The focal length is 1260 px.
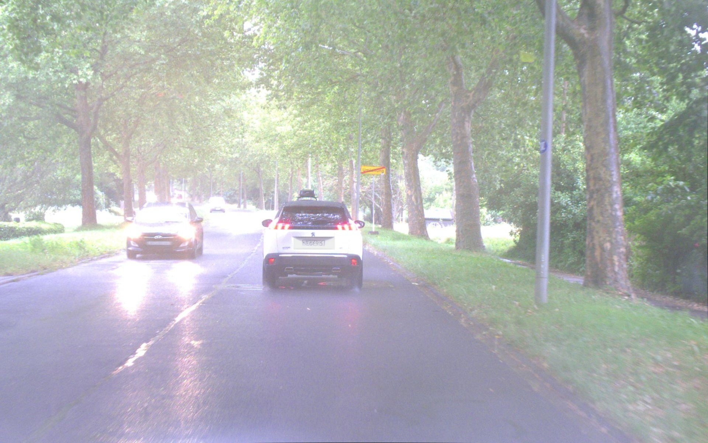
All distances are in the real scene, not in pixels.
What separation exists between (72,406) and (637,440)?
4.15 meters

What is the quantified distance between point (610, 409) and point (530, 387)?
155cm

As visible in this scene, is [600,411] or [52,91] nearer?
[600,411]

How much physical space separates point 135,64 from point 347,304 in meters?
35.9

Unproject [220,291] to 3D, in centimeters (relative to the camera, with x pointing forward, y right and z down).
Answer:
(2070, -215, 121)

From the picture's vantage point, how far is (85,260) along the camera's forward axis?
2944 cm

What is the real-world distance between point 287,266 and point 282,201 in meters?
1.10

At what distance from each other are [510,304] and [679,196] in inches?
709

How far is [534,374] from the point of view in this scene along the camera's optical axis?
11378mm

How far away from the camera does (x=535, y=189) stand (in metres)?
49.1

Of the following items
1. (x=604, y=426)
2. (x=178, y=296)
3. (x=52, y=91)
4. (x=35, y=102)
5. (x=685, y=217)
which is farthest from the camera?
(x=52, y=91)

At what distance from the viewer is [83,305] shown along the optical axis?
1808cm

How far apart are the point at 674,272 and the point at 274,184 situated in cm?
1828

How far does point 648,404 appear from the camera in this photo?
8.98 m

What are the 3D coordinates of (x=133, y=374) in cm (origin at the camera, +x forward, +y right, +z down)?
(1104, -191, 136)

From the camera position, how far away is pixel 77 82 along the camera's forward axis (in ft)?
166

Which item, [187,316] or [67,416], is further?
[187,316]

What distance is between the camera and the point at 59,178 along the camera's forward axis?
78.1 meters

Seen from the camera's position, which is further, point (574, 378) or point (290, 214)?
point (290, 214)

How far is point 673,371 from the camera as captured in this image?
35.2 ft

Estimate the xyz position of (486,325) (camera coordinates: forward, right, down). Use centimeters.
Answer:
(1578, 169, 134)

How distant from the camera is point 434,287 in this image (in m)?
23.3

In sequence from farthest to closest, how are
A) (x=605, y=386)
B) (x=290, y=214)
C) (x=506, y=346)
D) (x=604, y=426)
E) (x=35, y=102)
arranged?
(x=35, y=102)
(x=290, y=214)
(x=506, y=346)
(x=605, y=386)
(x=604, y=426)
